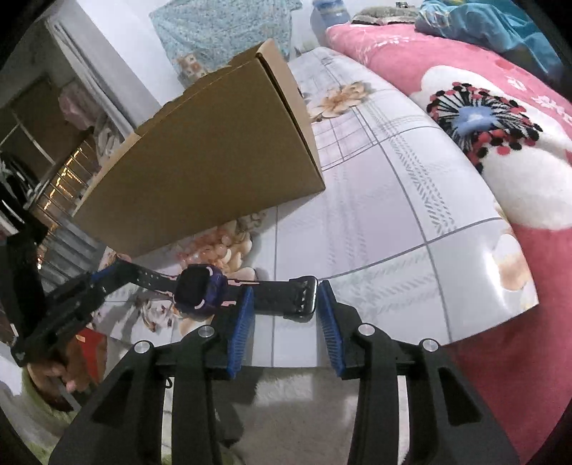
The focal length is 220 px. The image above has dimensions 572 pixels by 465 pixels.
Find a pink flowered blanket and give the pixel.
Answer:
[500, 107]

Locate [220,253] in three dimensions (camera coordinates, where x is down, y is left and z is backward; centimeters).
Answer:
(1.5, 5.4, -18.1)

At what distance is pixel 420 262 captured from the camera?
3.92 inches

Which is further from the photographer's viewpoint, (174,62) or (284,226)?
(174,62)

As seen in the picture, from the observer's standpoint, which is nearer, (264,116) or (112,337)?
(264,116)

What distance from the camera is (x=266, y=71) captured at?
0.312 feet

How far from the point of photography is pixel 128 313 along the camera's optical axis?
8.16 inches

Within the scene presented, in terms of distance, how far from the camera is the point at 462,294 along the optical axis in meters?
0.078

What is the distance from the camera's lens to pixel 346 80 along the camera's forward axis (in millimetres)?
252

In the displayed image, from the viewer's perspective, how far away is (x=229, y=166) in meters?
0.148

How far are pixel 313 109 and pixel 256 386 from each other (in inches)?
12.04

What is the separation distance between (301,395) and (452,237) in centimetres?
12.2

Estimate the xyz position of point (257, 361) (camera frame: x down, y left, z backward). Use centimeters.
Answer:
(7.8, 1.7, -12.1)

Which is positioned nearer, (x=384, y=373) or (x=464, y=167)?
(x=384, y=373)

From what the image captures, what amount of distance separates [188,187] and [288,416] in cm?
17.9

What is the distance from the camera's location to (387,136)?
0.505ft

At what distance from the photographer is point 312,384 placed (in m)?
0.103

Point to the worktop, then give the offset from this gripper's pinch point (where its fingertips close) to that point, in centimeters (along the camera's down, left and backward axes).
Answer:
(411, 186), offset (-6.9, -8.2, 0.6)

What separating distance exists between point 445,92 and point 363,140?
0.365 feet
